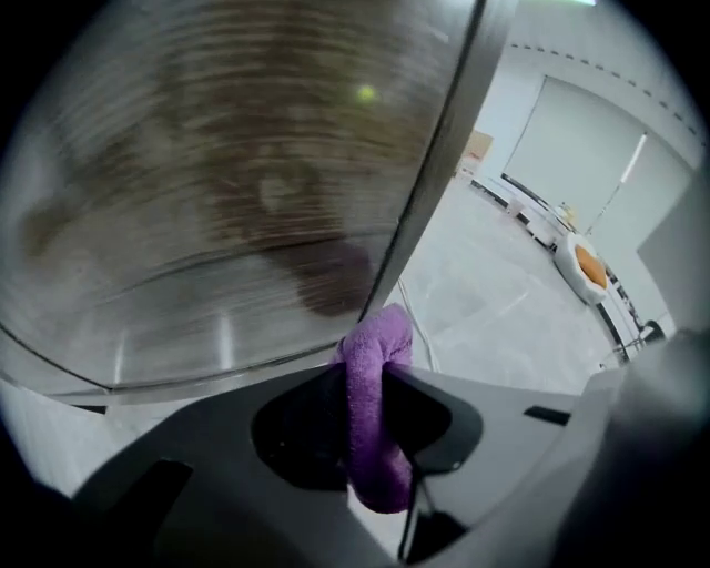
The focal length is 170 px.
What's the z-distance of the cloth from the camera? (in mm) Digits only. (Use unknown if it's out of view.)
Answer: 83
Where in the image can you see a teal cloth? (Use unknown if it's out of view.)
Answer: unknown
